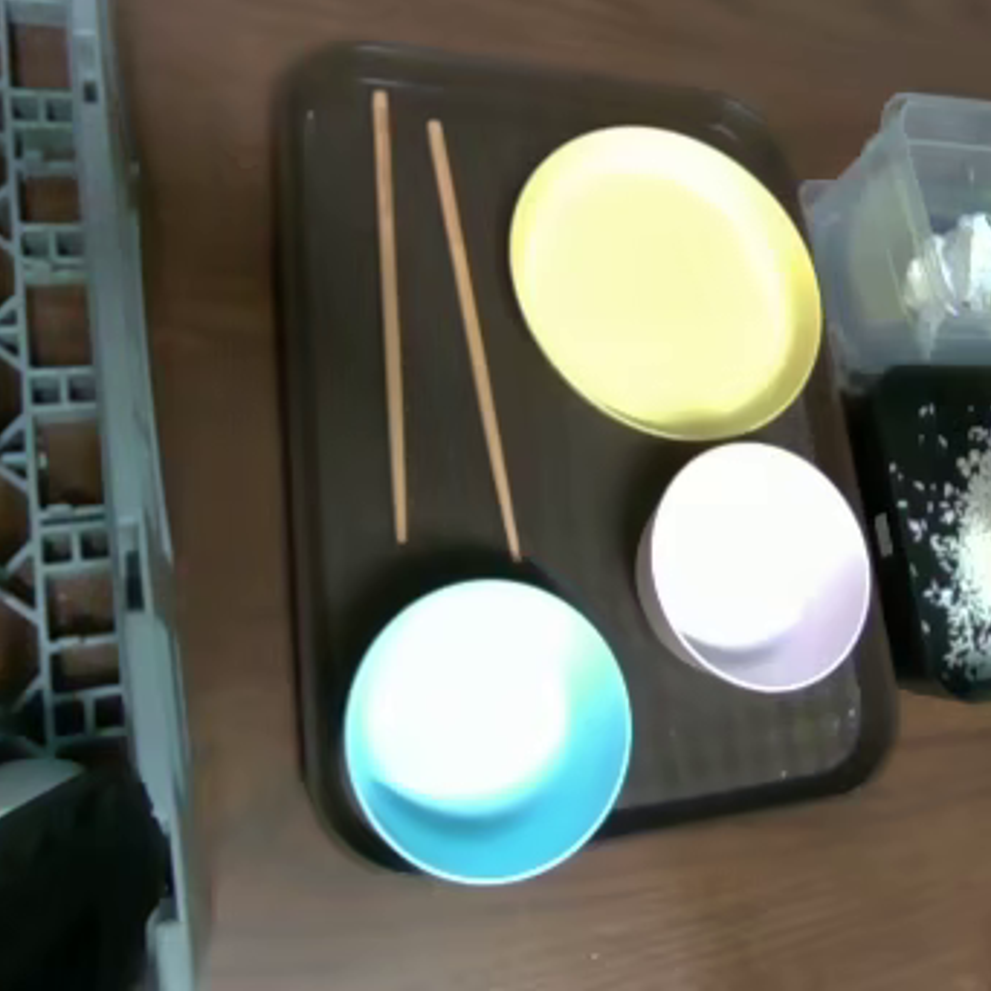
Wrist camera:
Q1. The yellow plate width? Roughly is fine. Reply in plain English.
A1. It's about 19 centimetres across.

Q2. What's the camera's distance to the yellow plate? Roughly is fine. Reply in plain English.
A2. Around 53 centimetres.

